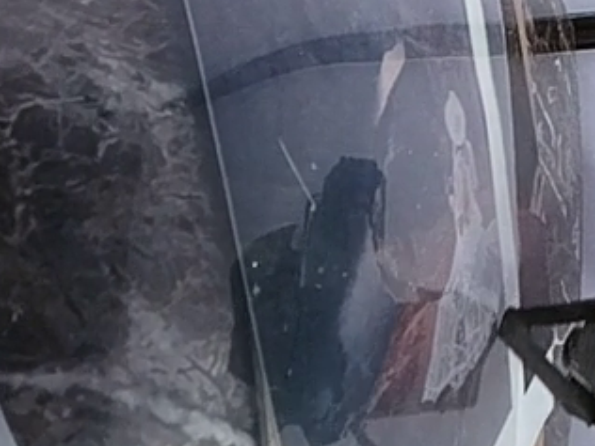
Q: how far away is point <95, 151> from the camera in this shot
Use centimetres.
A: 11.0 centimetres.
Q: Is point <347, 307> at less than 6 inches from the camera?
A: Nope.
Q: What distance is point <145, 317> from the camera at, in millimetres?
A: 118 millimetres.
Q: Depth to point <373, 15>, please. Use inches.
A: 8.0 inches.
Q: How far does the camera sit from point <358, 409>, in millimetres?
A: 187 millimetres.
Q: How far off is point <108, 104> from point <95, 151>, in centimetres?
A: 1.0 centimetres.
